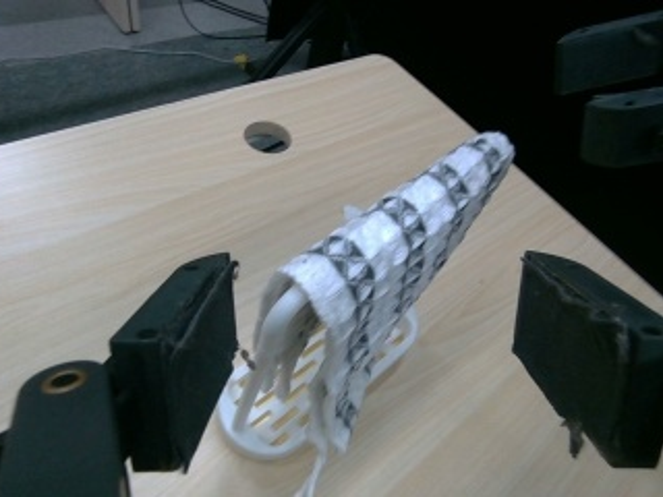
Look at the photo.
What's the distance from my viewpoint to pixel x=318, y=406? Give it in centimeters. Roughly is fine.

Roughly 20 centimetres.

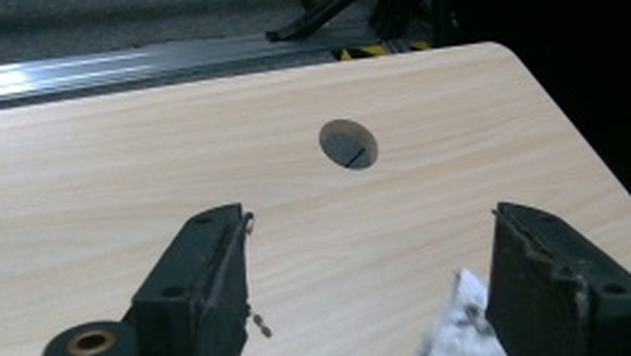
What's the distance from my viewpoint to pixel x=391, y=315? Give it in centimeters. Roughly is fine.

Roughly 34 centimetres.

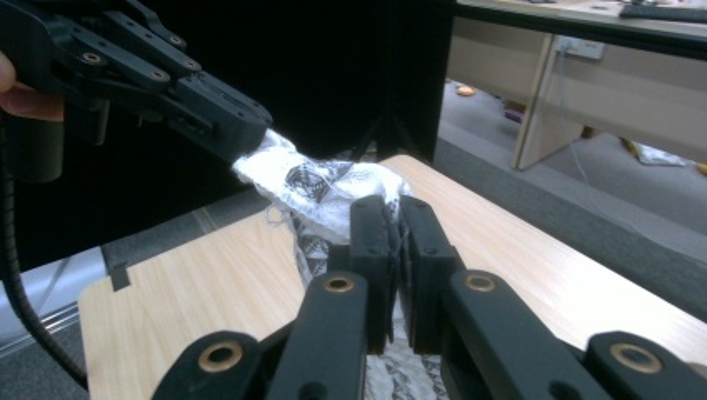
What's the distance from my viewpoint to pixel x=302, y=42? Give it in centimeters. Roughly is fine.

Roughly 127 centimetres.

